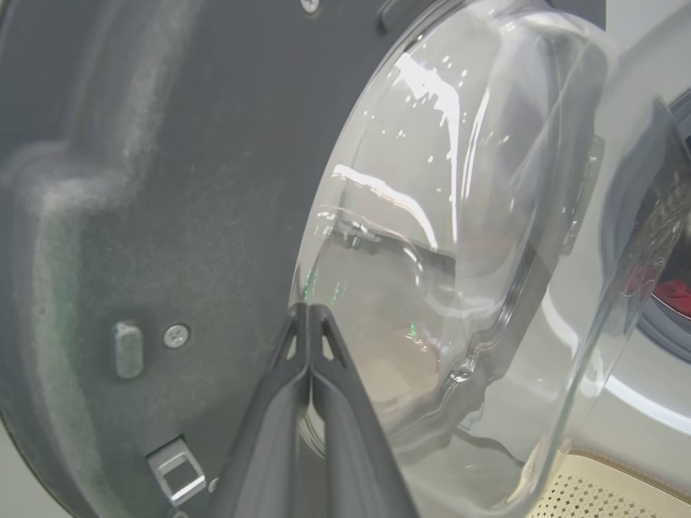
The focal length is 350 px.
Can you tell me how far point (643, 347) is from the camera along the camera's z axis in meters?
0.41

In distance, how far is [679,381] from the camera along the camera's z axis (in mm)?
392

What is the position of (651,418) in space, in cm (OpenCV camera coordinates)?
(34.2, 17.8, 40.7)

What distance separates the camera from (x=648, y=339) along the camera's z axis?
401 mm

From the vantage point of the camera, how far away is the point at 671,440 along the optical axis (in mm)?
401

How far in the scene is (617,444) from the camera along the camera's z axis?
0.44 metres

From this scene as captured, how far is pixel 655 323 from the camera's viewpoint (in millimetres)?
394

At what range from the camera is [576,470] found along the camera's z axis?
1.493ft

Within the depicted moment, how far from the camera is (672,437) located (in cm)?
39.9

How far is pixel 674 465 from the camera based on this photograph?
40.7cm
